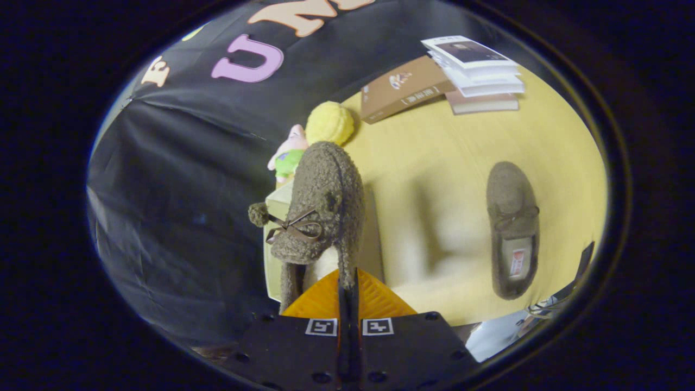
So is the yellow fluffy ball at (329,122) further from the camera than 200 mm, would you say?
Yes.
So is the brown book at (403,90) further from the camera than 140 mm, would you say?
Yes.
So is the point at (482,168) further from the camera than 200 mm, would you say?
Yes.
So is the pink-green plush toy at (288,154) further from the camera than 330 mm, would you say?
Yes.
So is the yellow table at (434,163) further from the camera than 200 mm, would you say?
Yes.
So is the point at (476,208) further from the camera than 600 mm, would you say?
No.
